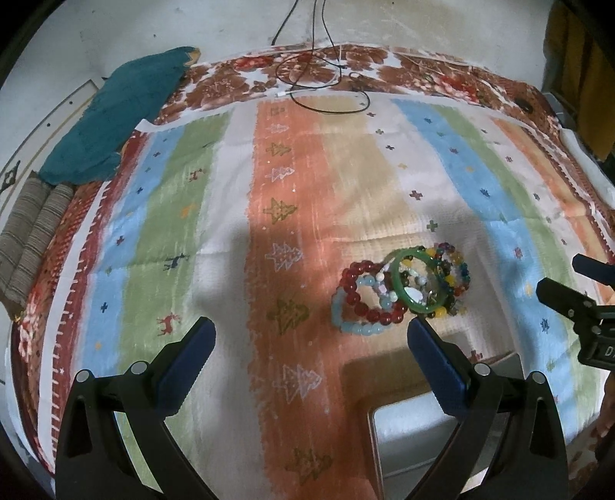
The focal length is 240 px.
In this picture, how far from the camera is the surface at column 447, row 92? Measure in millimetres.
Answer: Close to 524mm.
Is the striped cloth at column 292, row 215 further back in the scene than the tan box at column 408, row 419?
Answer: Yes
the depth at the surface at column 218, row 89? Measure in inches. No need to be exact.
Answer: The camera is 20in from the surface at column 218, row 89.
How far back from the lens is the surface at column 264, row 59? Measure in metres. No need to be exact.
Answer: Estimated at 0.58m.
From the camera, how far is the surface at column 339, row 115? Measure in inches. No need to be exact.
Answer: Its depth is about 16in.
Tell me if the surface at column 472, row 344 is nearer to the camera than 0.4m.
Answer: Yes
